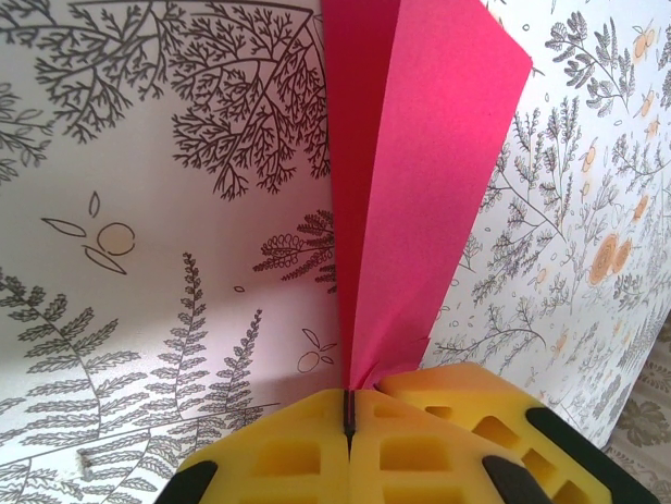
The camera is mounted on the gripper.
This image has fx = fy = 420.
Operator: From the camera, how far is the spot at pixel (396,51), in millimeters? Use a full sentence.
Robot: The distance between the lens and the spot at pixel (396,51) is 111 mm.
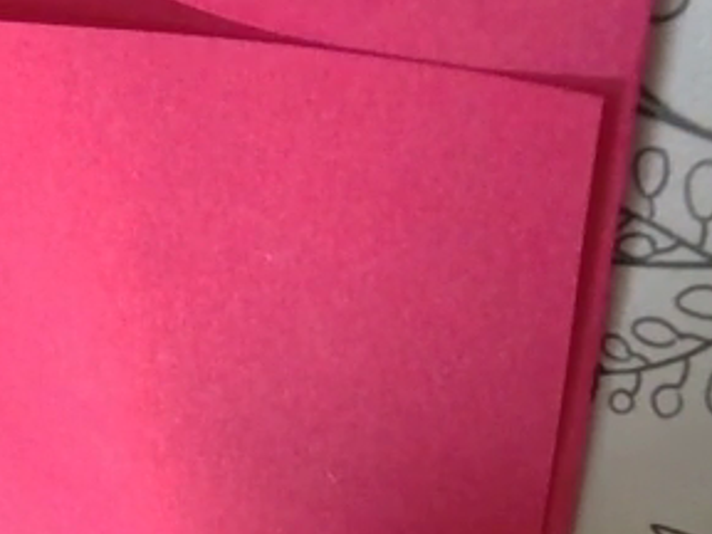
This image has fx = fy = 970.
Operator: From the camera, how far is the spot at pixel (223,347), in millimeters? Use a full sentence.
Robot: The distance between the lens and the spot at pixel (223,347) is 76 mm.
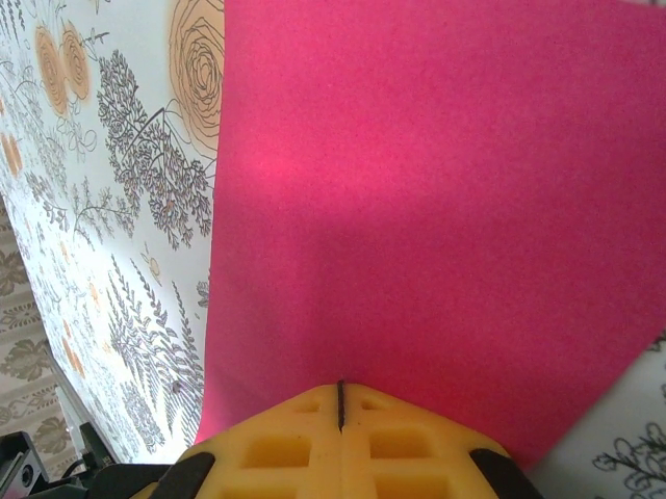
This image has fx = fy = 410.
Operator: From the camera, how far is the spot at pixel (404,268), in millimeters? Use a full sentence.
Robot: The distance between the lens and the spot at pixel (404,268) is 73 mm.
